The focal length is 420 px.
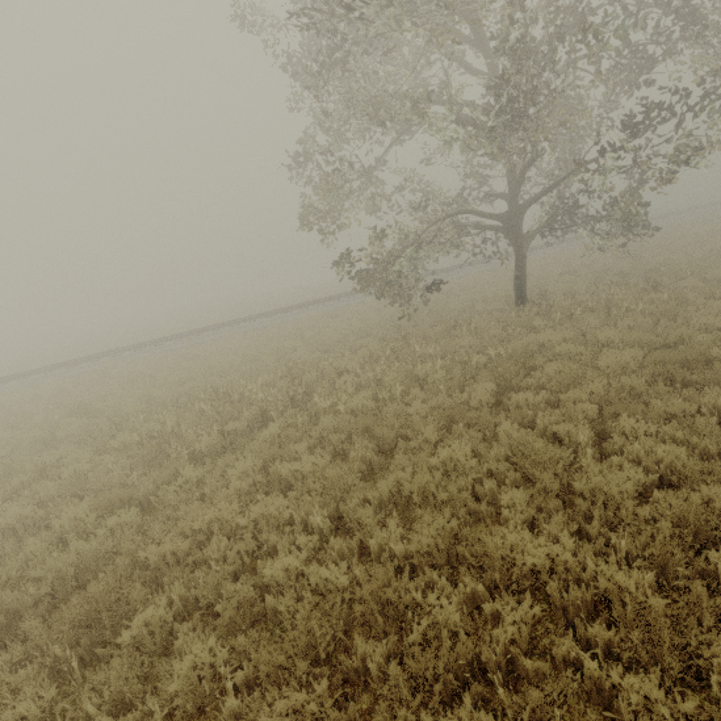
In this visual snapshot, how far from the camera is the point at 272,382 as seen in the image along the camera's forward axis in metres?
13.0

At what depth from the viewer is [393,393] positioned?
9196 millimetres

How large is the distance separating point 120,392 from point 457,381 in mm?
13350

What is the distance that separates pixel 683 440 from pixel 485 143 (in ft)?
28.3

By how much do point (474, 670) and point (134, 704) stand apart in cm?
322

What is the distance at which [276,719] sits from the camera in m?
3.41

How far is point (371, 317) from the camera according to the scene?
20476 millimetres

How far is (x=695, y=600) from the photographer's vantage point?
11.4ft

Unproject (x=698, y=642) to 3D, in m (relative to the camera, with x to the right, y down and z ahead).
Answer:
(2.49, 2.07, 3.06)

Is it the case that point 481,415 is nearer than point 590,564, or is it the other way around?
point 590,564

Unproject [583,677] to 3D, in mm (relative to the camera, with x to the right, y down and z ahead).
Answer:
(1743, 2453, 3282)

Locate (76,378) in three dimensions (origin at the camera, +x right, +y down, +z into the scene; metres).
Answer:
(-12.92, 0.79, 19.92)

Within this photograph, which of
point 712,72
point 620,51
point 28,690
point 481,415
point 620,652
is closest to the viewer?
point 620,652

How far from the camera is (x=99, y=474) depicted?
29.1 ft

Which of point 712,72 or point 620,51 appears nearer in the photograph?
point 712,72

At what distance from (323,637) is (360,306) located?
67.5 feet

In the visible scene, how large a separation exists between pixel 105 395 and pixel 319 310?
12.5 meters

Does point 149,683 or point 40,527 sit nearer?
point 149,683

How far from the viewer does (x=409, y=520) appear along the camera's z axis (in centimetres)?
587

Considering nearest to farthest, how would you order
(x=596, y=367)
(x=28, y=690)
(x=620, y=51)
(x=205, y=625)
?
(x=28, y=690) < (x=205, y=625) < (x=596, y=367) < (x=620, y=51)

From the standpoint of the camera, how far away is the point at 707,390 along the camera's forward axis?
6.71 metres
